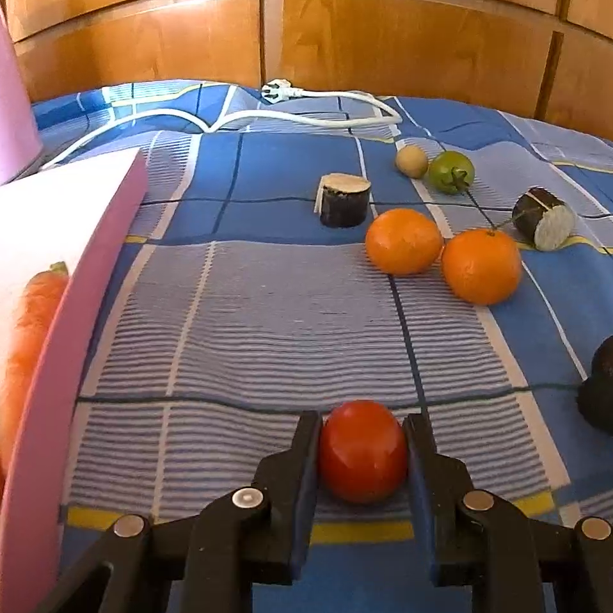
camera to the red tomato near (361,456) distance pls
101 mm
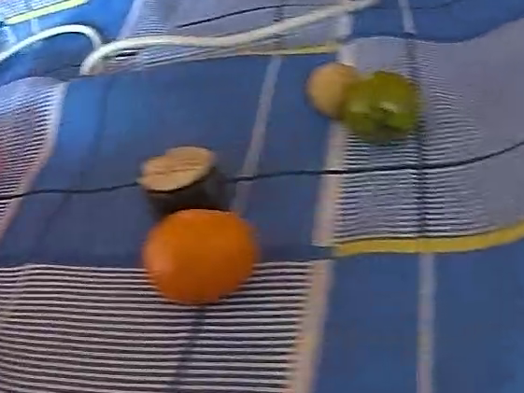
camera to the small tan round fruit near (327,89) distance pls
260 mm
